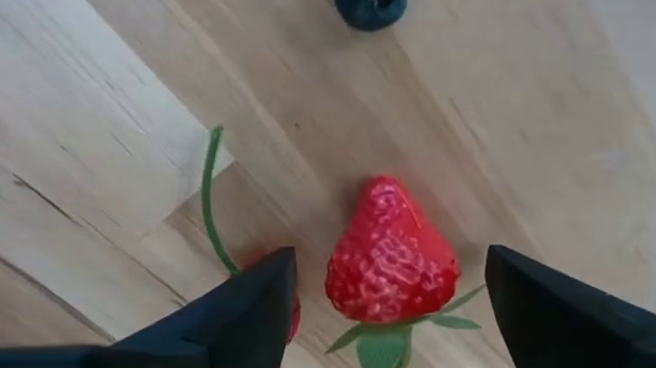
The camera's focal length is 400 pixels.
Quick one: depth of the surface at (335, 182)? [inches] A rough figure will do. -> Approximately 4 in.
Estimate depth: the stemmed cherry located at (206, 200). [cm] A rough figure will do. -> It's roughly 12 cm from the lens.
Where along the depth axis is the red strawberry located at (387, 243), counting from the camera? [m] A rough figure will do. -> The depth is 0.09 m.
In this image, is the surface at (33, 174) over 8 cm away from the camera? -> yes
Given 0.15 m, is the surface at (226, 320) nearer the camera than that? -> yes
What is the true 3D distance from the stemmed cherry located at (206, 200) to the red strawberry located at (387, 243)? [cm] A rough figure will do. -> Around 5 cm.
